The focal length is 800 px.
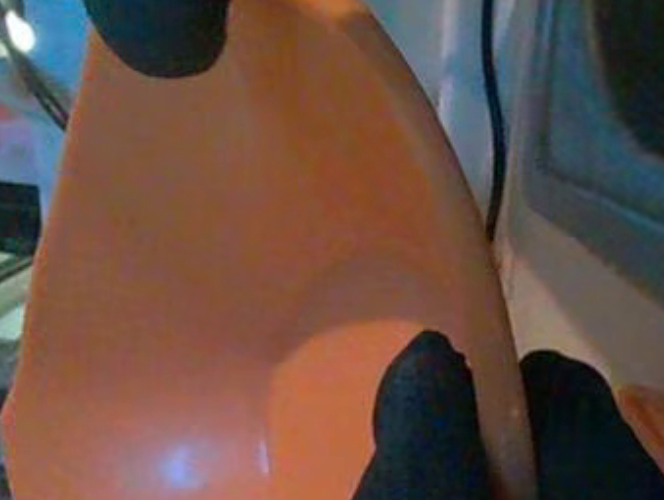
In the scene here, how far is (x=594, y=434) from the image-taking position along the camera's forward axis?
0.070 meters

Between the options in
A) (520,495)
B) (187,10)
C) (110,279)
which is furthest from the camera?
(110,279)

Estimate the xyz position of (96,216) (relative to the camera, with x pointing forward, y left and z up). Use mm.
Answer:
(209, 58, 7)

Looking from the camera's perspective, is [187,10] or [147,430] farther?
[147,430]

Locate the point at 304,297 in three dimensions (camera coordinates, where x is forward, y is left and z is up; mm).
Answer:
(189, 6, -12)

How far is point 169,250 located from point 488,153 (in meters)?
0.245

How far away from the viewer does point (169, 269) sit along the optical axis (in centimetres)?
21.2

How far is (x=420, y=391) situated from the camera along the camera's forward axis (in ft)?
0.254

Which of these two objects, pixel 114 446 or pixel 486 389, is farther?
pixel 114 446

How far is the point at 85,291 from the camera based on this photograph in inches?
8.64

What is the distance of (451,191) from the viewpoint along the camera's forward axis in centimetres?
8.3

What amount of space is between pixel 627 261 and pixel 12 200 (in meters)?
0.367

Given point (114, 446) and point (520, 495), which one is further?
point (114, 446)

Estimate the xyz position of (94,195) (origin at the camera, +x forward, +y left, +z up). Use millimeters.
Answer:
(205, 57, 12)

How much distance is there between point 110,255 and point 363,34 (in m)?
0.135

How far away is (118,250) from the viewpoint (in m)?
0.213

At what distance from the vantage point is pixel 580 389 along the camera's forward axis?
3.00 inches

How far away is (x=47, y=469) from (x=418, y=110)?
185 millimetres

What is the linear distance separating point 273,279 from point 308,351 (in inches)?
0.76

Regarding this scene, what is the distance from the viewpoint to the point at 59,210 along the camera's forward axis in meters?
0.209

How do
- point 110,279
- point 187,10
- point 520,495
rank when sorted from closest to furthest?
point 520,495 < point 187,10 < point 110,279

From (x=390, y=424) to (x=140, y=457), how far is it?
0.556 feet

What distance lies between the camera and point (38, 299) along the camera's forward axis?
0.220 meters
